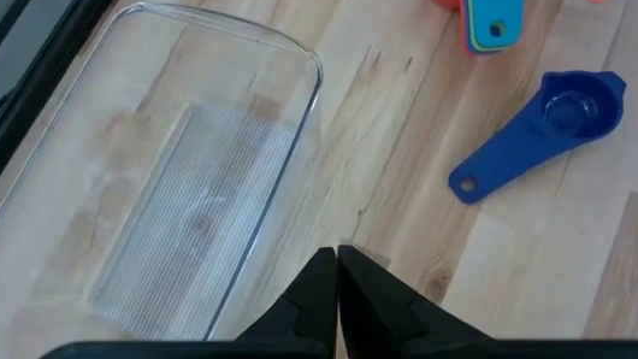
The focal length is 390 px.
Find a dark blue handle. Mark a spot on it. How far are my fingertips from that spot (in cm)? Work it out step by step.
Where the fingertips would meet: pixel (334, 263), depth ≈ 11.0 cm
Dark blue handle: pixel (572, 113), depth ≈ 28.4 cm
Forward = object depth - fingertip depth = 28.4 - 11.0 = 17.4 cm
Right of the fingertips ≈ 19.1 cm
Down from the fingertips ≈ -7.9 cm
Straight-line distance = √(forward² + right² + down²) = √(17.4² + 19.1² + (-7.9)²) = 27.0 cm
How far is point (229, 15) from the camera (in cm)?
37.0
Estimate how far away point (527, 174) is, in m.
0.28
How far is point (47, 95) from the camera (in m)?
0.38
